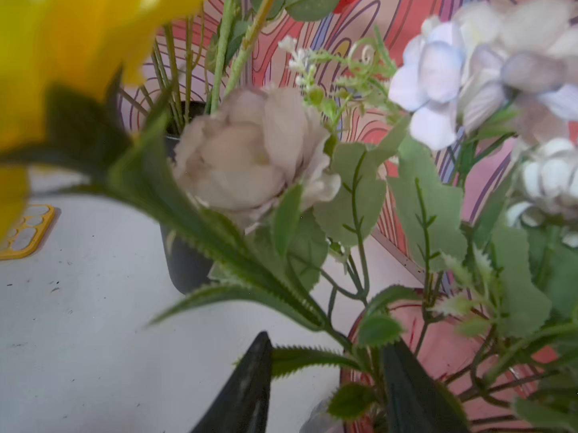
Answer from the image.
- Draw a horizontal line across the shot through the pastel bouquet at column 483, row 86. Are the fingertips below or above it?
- below
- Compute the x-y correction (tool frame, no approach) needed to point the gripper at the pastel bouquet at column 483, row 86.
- right by 0.057 m, up by 0.077 m
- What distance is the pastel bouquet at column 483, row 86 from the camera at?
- about 0.098 m
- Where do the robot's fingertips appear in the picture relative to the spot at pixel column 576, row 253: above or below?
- below
